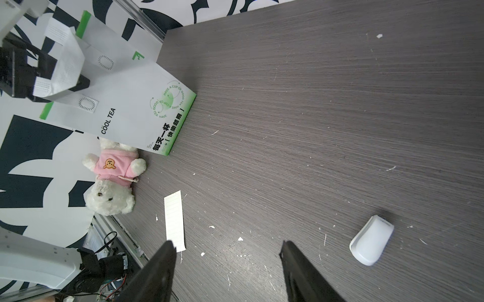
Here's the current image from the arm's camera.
Input: How far does the stapler located at 372,240 sit from the gripper fingertips (centimetres)?
Output: 21.2
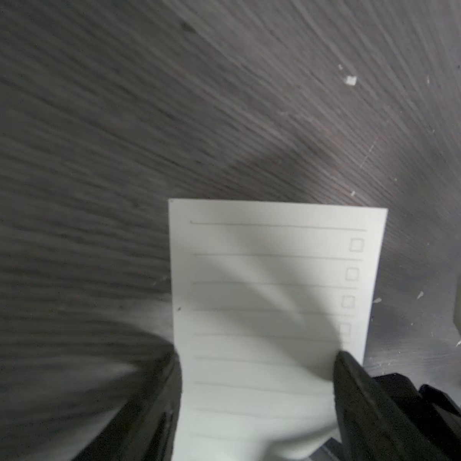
Input: How far does the lined receipt located at 271,287 sit from the gripper fingertips (centimetres)?
Output: 3.0
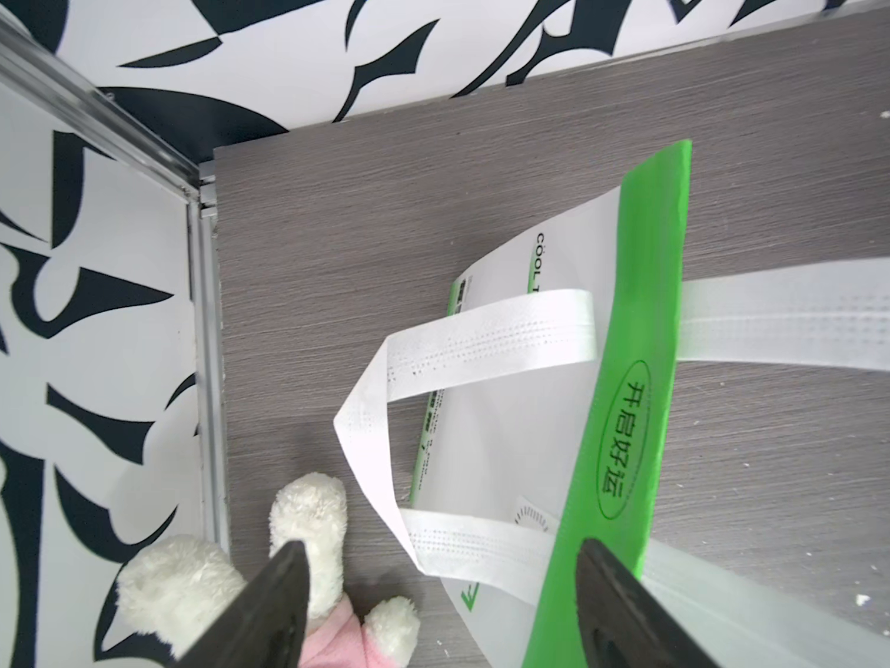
Input: How far does the bag located at 648,367 sit from the gripper fingertips (centimetres)?
Output: 9.1
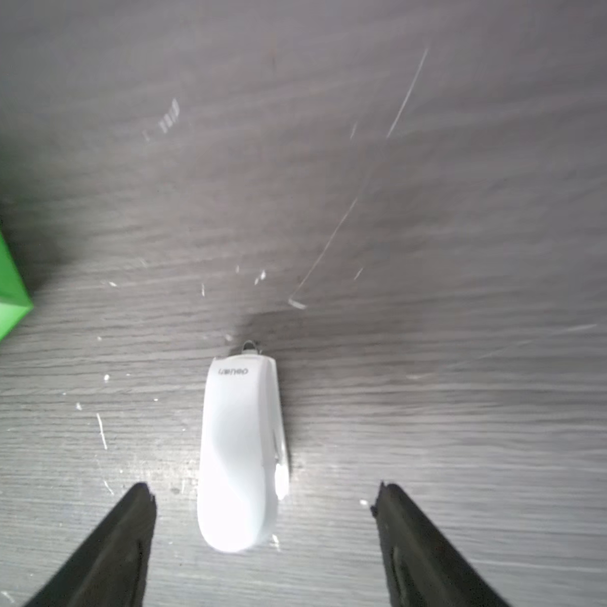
Input: How far does the free-lying stapler located at 237,458 sit from the gripper fingertips (centimetres)?
Output: 2.0
